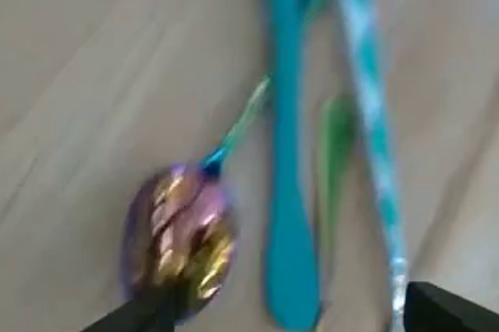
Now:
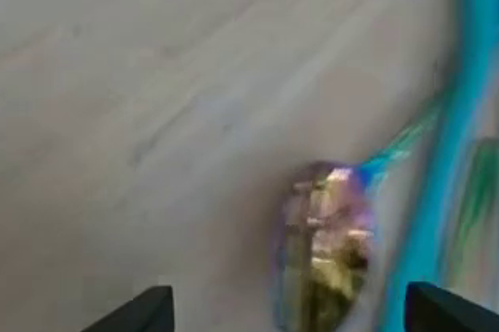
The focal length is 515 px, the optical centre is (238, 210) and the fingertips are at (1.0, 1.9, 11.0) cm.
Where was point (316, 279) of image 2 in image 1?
[170, 271]
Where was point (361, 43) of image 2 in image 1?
[179, 55]
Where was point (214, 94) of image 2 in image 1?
[56, 144]
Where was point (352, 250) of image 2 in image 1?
[211, 233]
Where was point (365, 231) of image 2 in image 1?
[221, 212]
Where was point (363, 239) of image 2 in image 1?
[221, 219]
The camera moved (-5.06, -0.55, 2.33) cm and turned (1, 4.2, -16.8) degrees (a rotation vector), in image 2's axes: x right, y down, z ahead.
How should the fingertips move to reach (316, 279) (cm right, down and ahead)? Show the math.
Same point in image 1: (170, 271)
Lens distortion: small
Without the rotation = (170, 271) rotated by (-1, -4.2, 16.8) degrees = (115, 253)
Parallax in x = 115 - 316 = -201 px
Pixels from centre = 115 - 238 = -123 px
Depth = (focal length * move right - pixels from centre * move ahead) / parallax = (515 * (-5.06) - (-123) * 2.33) / (-201) = (-2605.9 - (-286.59)) / (-201) = -2319.31 / (-201) = 11.5 cm
Right of the camera = (x - centre x) * depth / focal length = (316 - 238) * 11.5 / 515 = 1.7 cm
Down from the camera = (y - centre y) * depth / focal length = (279 - 210) * 11.5 / 515 = 1.5 cm
Offset = (right, down, depth) - fingertips = (1.7, 1.5, 11.5) - (1.0, 1.9, 11.0) = (0.7, -0.4, 0.5) cm
If I closed now, would that point be between the fingertips? maybe
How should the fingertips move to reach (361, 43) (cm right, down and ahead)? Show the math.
Same point in image 1: (179, 55)
Lens distortion: small
Without the rotation = (179, 55) rotated by (-1, -4.2, 16.8) degrees = (188, 48)
Parallax in x = 188 - 361 = -173 px
Pixels from centre = 188 - 238 = -50 px
Depth = (focal length * move right - pixels from centre * move ahead) / parallax = (515 * (-5.06) - (-50) * 2.33) / (-173) = (-2605.9 - (-116.5)) / (-173) = -2489.4 / (-173) = 14.4 cm
Right of the camera = (x - centre x) * depth / focal length = (361 - 238) * 14.4 / 515 = 3.4 cm
Down from the camera = (y - centre y) * depth / focal length = (43 - 210) * 14.4 / 515 = -4.7 cm
Offset = (right, down, depth) - fingertips = (3.4, -4.7, 14.4) - (1.0, 1.9, 11.0) = (2.4, -6.6, 3.4) cm
If I closed now, would that point be between the fingertips? no
